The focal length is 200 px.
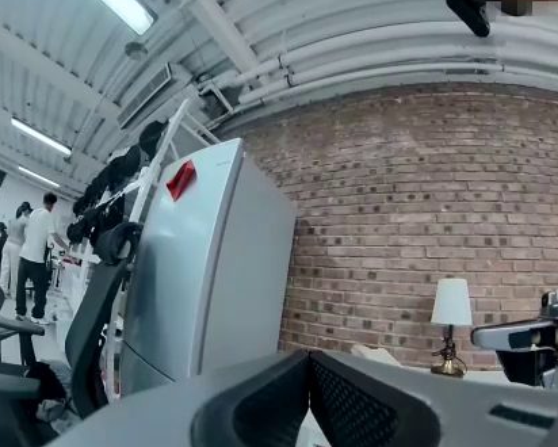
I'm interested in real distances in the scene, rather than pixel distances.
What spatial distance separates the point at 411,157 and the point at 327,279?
83.0cm

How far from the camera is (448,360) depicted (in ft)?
1.61

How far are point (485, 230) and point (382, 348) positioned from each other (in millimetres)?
734

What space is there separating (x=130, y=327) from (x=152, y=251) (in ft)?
1.08

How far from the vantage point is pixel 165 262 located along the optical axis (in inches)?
26.90

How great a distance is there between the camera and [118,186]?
1339 mm

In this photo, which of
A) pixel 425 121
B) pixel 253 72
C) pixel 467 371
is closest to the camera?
pixel 467 371

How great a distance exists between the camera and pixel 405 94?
1.19 meters

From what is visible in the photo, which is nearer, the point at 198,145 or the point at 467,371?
the point at 467,371

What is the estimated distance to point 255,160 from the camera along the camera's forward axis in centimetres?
162.4

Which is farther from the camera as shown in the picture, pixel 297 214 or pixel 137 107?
pixel 137 107

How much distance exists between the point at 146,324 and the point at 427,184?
1.40 metres

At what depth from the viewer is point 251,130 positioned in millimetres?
1839

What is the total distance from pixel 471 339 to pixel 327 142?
1358mm

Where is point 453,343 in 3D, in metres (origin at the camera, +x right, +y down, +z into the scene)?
(0.641, 0.431, 0.514)

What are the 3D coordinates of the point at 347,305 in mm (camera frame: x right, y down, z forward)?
(323, 388, 882)

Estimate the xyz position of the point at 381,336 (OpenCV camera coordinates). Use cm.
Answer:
(45.0, 49.8, 74.9)

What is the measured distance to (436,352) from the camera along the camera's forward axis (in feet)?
1.88

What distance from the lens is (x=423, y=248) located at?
80.4 centimetres

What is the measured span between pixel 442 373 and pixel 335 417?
2.725 ft

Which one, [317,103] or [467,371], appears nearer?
[467,371]

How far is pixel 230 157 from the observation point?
72.1 cm

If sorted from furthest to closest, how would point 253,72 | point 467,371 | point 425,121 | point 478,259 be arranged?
point 253,72
point 425,121
point 478,259
point 467,371
